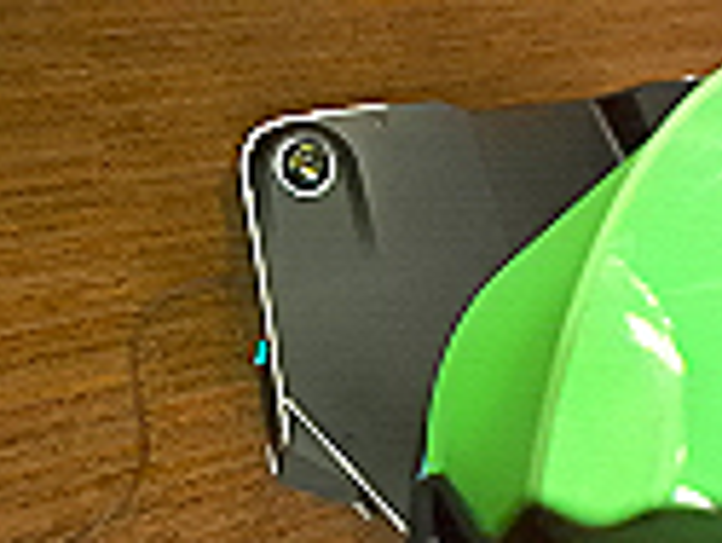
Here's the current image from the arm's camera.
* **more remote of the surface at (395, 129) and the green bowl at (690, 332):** The surface at (395, 129).
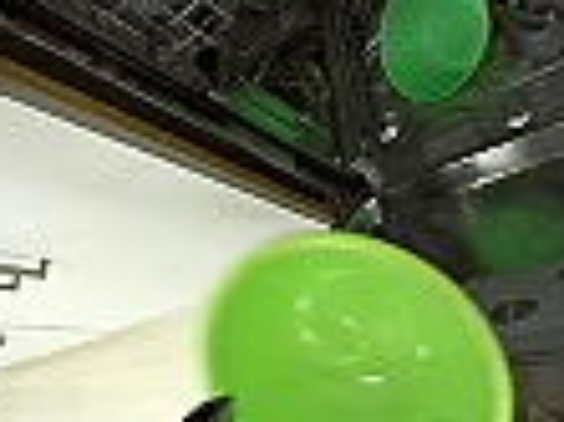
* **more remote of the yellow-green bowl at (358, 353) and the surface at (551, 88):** The surface at (551, 88).
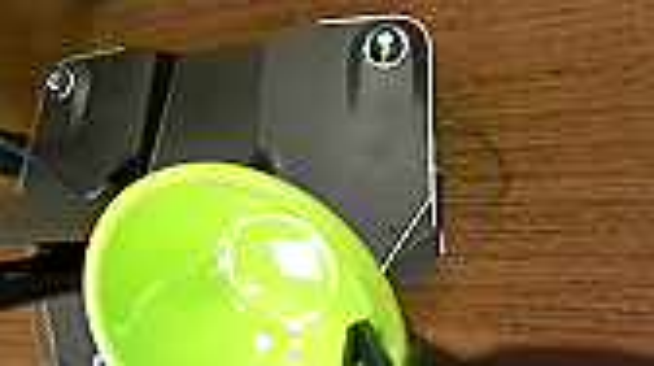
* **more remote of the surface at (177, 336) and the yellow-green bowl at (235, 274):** The yellow-green bowl at (235, 274).
